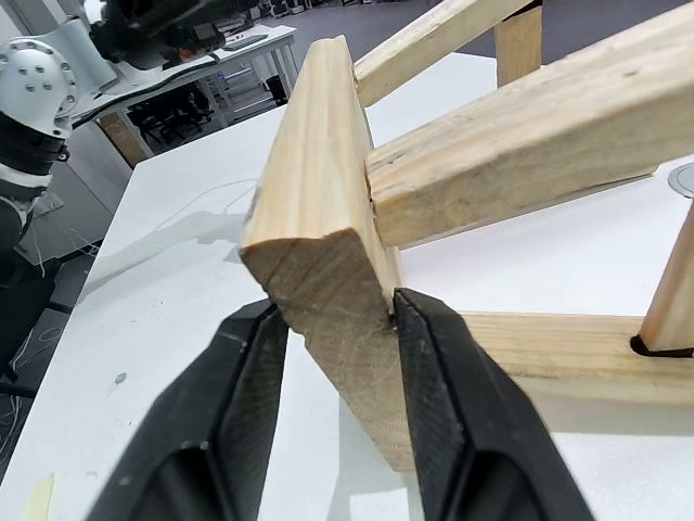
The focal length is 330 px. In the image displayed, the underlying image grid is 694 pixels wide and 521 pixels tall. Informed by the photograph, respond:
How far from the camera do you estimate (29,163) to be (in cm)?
28.0

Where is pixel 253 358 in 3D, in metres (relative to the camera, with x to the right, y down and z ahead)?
(-0.019, 0.017, 0.070)

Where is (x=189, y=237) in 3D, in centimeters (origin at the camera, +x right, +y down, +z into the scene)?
(-19.5, -5.3, 41.2)

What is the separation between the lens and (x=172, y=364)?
26.5 centimetres

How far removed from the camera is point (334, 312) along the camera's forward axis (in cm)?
8.9

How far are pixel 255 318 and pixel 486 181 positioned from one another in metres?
0.064

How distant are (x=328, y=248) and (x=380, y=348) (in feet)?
0.128

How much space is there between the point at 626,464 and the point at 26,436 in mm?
392

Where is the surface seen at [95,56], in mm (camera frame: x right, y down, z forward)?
(-207, -186, 272)

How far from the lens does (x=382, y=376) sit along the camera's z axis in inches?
4.27

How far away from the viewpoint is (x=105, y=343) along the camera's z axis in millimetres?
306

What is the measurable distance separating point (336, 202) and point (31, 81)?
0.332m

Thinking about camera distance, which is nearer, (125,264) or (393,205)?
(393,205)

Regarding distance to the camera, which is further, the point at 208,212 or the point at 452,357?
the point at 208,212

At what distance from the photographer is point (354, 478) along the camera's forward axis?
0.170m

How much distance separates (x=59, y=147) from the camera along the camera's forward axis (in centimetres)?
29.5

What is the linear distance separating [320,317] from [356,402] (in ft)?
0.156

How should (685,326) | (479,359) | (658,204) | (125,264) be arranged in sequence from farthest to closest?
(125,264) → (658,204) → (685,326) → (479,359)

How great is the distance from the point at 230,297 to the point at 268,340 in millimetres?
242

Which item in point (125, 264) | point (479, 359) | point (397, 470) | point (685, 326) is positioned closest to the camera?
point (479, 359)

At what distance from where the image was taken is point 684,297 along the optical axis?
0.112m

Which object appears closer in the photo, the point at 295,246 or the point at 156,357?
the point at 295,246

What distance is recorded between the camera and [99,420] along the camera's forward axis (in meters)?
0.244
